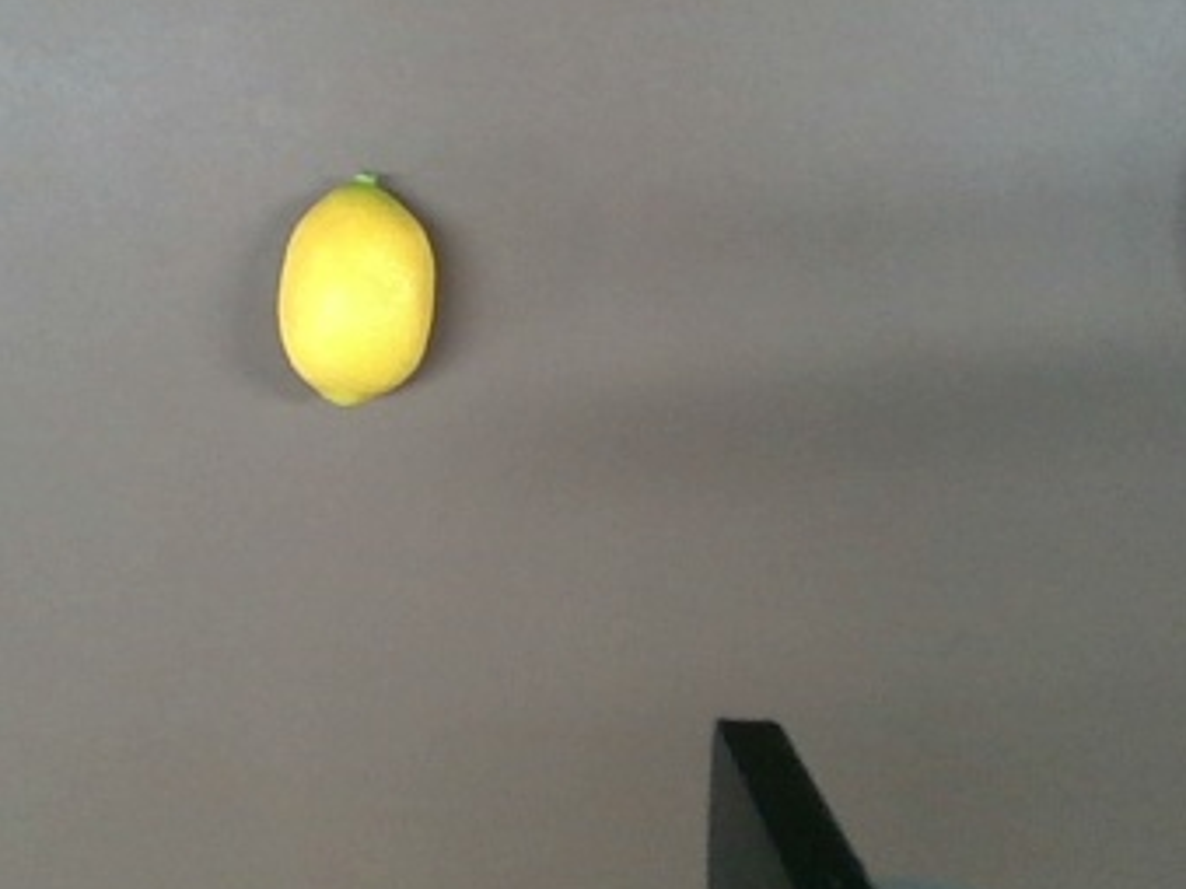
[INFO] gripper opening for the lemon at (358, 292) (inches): 2.5
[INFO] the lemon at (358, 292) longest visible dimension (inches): 3.6
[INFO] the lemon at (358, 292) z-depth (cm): 52.2
